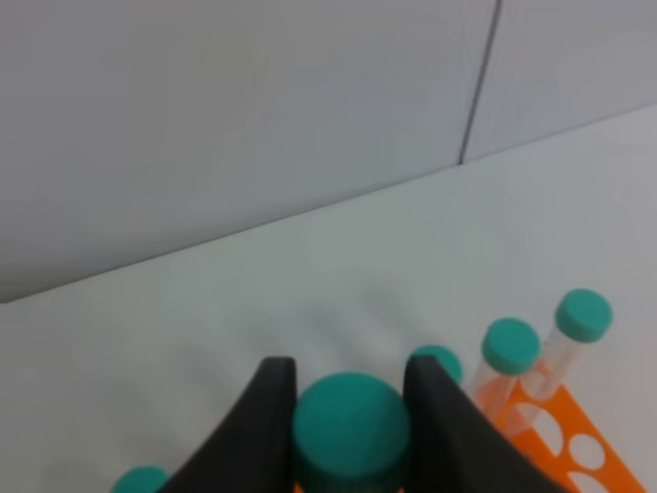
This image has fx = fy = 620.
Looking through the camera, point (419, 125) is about 475 mm away.
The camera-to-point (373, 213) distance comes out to 477 mm.
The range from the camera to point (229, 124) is 388 mm.
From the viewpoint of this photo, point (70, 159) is 354 mm away.
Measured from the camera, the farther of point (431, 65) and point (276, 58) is point (431, 65).
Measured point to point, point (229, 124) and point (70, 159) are 94 mm apart.
